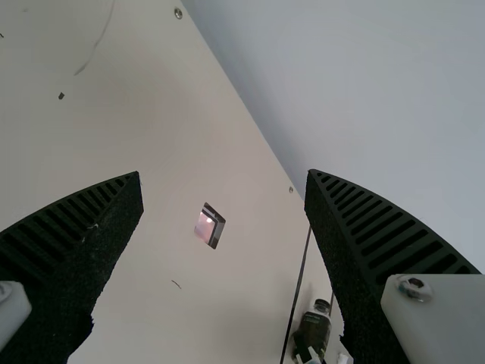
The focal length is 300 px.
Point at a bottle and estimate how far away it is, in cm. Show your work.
Position in the image: (314, 327)
Edge pixels: (295, 331), (330, 331)
Size in pixels = 330 - 295 = 35 px
Actual size ≈ 7.5 cm
Distance = focal length * actual size / size in pixels = 300 * 7.5 / 35 = 64.3 cm
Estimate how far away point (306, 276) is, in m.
0.769
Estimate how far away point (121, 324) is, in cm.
32.6
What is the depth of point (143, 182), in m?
0.355
